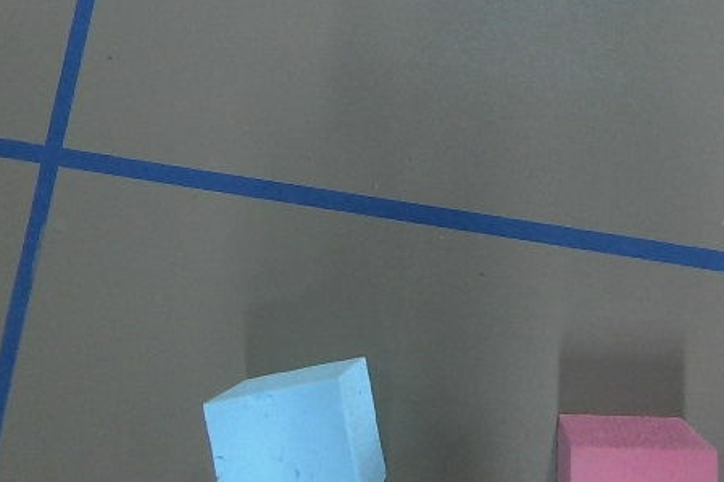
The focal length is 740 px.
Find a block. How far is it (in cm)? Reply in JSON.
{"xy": [294, 436], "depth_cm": 31.4}
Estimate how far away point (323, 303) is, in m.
0.381
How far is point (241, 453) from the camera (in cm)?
31.4
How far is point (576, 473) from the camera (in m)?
0.304
